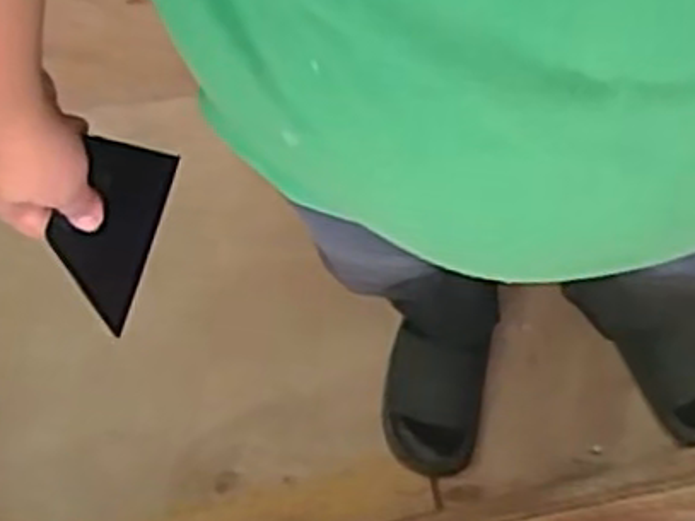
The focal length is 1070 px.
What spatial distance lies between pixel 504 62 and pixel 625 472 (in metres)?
1.058

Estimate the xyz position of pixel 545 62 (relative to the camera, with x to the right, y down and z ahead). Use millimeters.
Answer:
(58, -58, 306)

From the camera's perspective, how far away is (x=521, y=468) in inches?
50.70

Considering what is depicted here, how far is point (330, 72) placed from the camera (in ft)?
1.132

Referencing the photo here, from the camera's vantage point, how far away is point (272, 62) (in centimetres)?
36.1

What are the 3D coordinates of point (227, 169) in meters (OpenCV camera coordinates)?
(-0.150, -0.118, 1.389)

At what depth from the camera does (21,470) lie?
51.89 inches

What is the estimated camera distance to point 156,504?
1309 mm

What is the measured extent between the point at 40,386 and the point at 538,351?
1.981 feet

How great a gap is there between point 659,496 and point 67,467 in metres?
0.696

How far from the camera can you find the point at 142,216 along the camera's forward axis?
0.787 metres

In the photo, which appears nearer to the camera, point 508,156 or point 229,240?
point 508,156

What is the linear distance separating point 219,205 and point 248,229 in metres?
0.048

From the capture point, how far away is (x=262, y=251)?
1368 mm

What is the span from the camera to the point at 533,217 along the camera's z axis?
37.0 centimetres

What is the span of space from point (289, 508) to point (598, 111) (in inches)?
40.40

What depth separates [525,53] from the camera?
0.304 metres

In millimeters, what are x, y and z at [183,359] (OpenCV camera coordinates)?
(-197, 118, 1355)

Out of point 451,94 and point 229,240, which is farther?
point 229,240

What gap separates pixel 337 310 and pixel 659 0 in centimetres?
106.6
